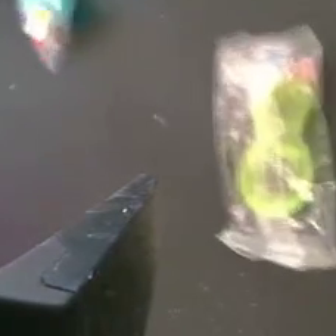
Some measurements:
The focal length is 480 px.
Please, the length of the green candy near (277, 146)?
The object referred to as the green candy near (277, 146) is roughly 0.076 m long.
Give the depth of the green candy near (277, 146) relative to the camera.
In this image, the depth of the green candy near (277, 146) is roughly 0.152 m.
